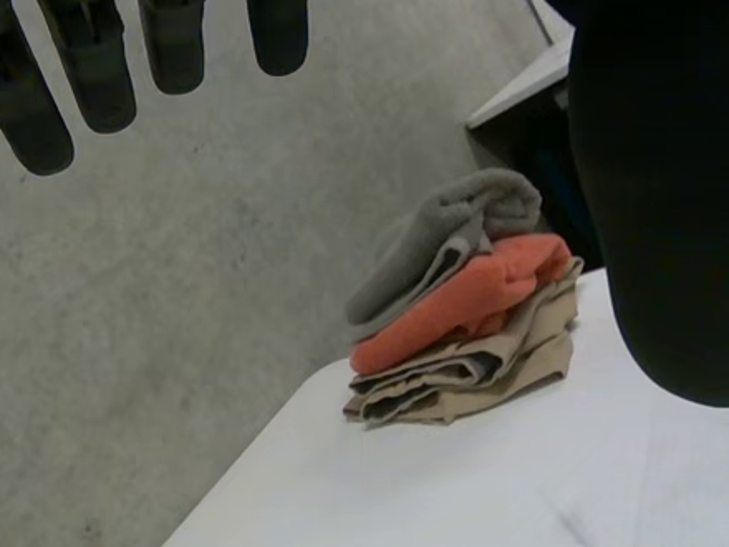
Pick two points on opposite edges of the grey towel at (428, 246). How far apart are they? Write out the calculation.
Real size ≈ 22.1 cm
Edge pixels: (350, 298), (527, 182)
Apparent size = √((527 - 350)² + (298 - 182)²) = 212 px
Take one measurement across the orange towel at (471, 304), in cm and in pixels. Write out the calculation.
Real size ≈ 21.5 cm
Edge pixels: (384, 370), (559, 239)
Apparent size = √((559 - 384)² + (370 - 239)²) = 219 px
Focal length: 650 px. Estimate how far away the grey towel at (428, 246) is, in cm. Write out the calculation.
Distance from the camera = focal length × real size / apparent size = 650 × 22.1 / 212 = 67.8 cm
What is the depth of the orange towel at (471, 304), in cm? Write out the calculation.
Distance from the camera = focal length × real size / apparent size = 650 × 21.5 / 219 = 63.8 cm
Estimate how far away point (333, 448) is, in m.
0.720
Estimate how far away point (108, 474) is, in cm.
74.4
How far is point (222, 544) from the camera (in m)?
0.667
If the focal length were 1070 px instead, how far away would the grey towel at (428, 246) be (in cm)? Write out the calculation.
Distance from the camera = focal length × real size / apparent size = 1070 × 22.1 / 212 = 111.5 cm
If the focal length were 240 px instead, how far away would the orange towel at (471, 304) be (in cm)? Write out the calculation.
Distance from the camera = focal length × real size / apparent size = 240 × 21.5 / 219 = 23.6 cm
